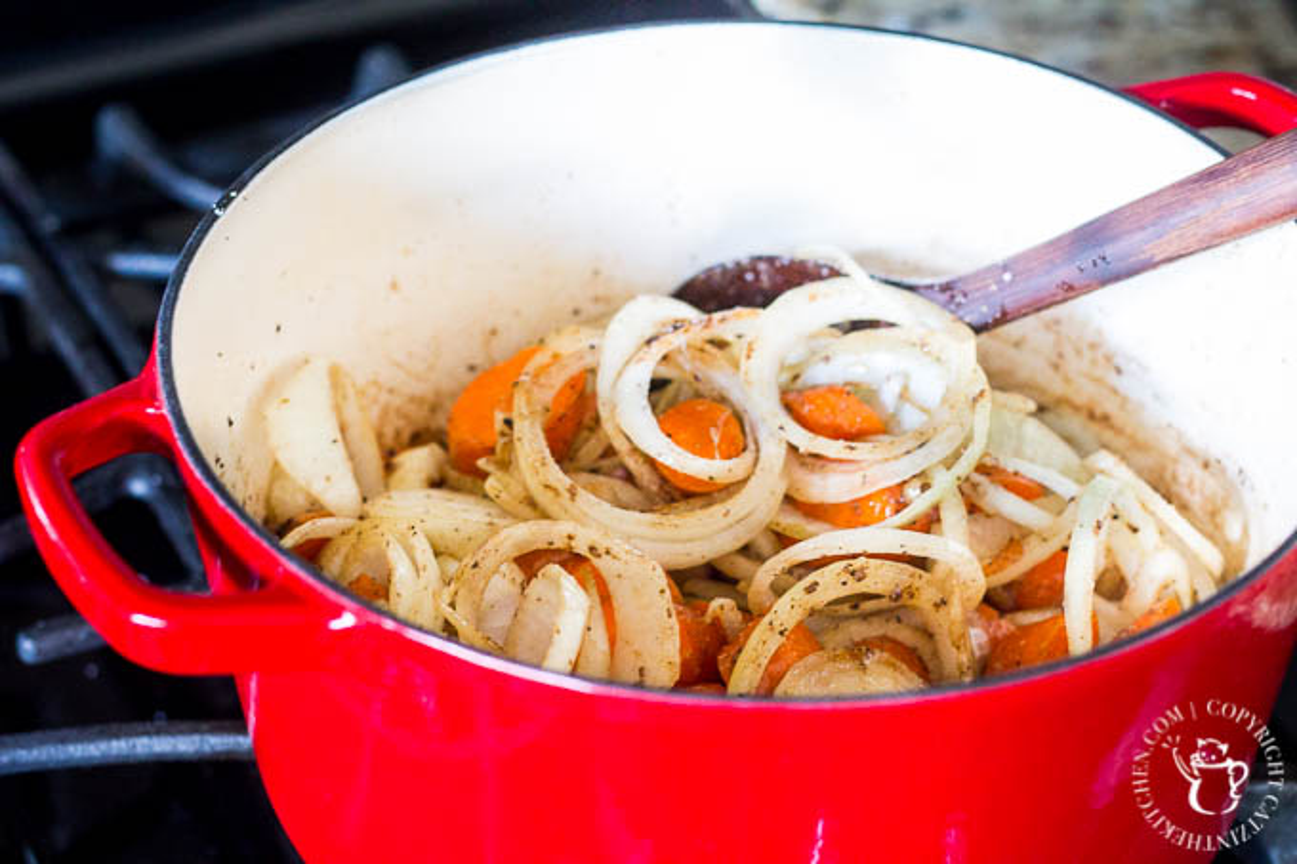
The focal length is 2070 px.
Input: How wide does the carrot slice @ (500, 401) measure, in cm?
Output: 3.0 centimetres
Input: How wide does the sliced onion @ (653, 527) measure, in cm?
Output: 6.5 centimetres
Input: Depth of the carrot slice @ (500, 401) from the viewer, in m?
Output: 0.549 metres
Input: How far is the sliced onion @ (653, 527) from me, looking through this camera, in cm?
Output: 49.2 centimetres
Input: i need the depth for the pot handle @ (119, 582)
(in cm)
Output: 38.6 centimetres
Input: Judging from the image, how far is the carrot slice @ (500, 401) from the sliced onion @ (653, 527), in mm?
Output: 77 millimetres
